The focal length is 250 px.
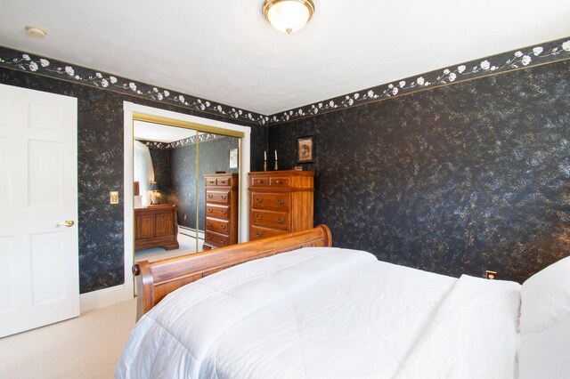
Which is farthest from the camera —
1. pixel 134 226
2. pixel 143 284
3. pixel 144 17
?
pixel 134 226

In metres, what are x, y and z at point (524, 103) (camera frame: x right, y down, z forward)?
(2.09, -0.75, 2.18)

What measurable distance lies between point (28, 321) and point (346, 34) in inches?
145

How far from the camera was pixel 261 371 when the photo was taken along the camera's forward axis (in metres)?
0.80

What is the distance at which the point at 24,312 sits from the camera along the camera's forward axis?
220cm

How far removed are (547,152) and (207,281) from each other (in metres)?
2.84

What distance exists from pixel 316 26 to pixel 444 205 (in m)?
2.10

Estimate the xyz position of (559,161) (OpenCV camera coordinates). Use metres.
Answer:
(2.26, -0.23, 2.05)

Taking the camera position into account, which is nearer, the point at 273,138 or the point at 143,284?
the point at 143,284

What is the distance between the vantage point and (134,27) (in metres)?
1.91

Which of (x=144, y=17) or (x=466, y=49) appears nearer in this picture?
(x=144, y=17)

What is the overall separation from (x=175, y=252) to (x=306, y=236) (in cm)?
223

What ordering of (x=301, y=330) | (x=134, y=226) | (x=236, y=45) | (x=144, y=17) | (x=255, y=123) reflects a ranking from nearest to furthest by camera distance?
1. (x=301, y=330)
2. (x=144, y=17)
3. (x=236, y=45)
4. (x=134, y=226)
5. (x=255, y=123)

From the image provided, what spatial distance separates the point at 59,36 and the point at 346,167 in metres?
3.14

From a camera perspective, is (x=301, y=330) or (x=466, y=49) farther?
(x=466, y=49)

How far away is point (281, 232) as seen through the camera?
11.3ft

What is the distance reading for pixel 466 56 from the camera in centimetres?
233

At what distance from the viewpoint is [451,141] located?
2531mm

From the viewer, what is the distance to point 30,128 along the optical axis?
2209 mm

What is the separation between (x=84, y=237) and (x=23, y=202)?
61 cm

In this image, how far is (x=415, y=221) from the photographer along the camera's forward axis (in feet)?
9.09

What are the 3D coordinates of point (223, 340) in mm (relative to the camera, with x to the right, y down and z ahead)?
(-238, 579, 958)

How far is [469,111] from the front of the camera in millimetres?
2426
